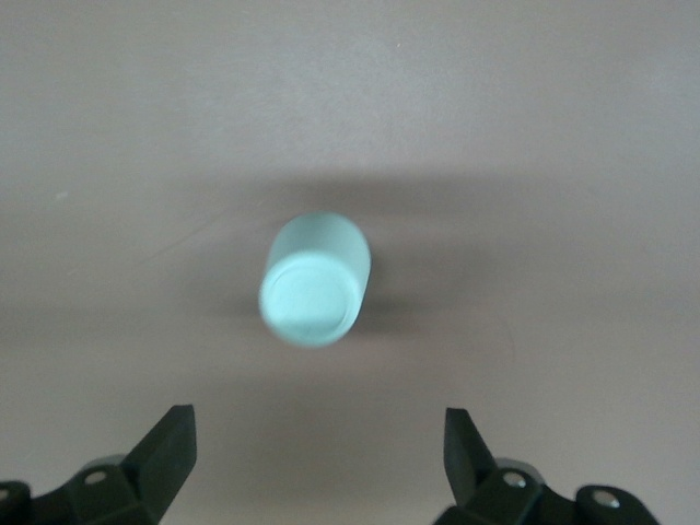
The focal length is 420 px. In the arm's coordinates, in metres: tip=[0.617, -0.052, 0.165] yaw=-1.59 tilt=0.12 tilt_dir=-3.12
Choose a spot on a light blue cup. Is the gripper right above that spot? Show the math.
Light blue cup: pixel (319, 259)
Spot straight below the gripper: (331, 336)
Error right in the picture ≈ -0.005 m
Error up in the picture ≈ 0.045 m
Picture right, in the arm's axes = (cos(yaw), sin(yaw)) = (cos(-1.59), sin(-1.59)) = (-0.019, -1.000)
Picture up, in the arm's axes = (-sin(yaw), cos(yaw)) = (1.000, -0.019)
Move = error right × picture right + error up × picture up = -0.005 × (-0.019, -1.000) + 0.045 × (1.000, -0.019) = (0.045, 0.004) m
Target = tip + move = (0.617, -0.052) + (0.045, 0.004) = (0.662, -0.048) m
Distance to move = √(0.045² + 0.004²) = 0.045 m
Lined up (within 0.02 m)? 0.045 ≥ 0.02, so no
